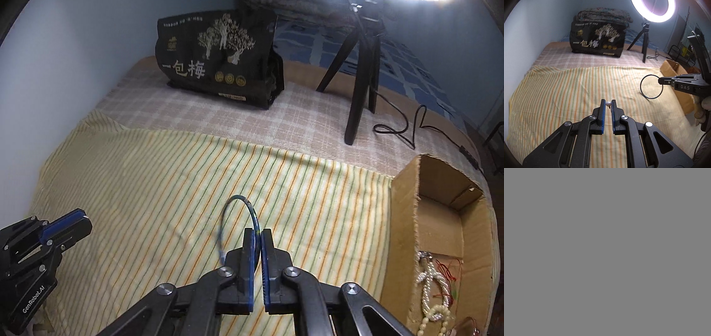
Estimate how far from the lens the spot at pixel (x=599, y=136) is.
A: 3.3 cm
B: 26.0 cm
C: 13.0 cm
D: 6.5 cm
C
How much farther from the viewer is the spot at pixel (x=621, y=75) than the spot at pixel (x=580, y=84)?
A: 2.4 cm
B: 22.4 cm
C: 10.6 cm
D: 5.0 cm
D
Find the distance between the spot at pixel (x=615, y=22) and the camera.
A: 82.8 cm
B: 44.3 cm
A
